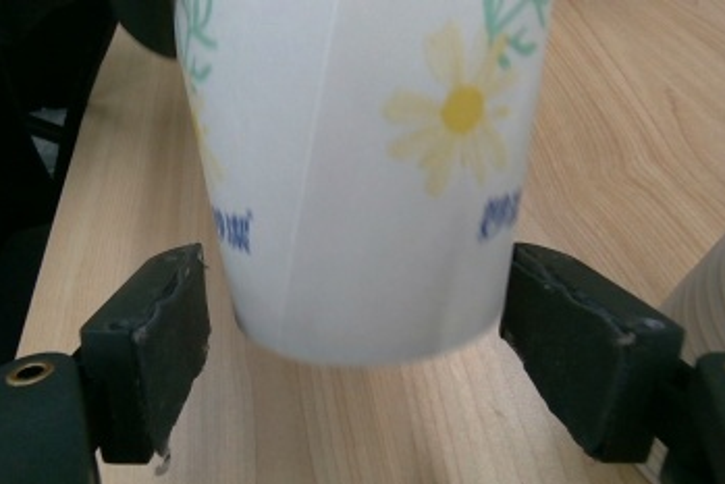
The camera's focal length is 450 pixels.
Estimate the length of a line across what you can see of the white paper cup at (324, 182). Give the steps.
Physical size ≈ 5.7 cm
Endpoints: (208, 182), (520, 182)
Apparent size = 520 - 208 = 312 px
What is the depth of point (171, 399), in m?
0.08
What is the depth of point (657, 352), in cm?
6.5
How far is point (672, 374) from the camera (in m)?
0.07
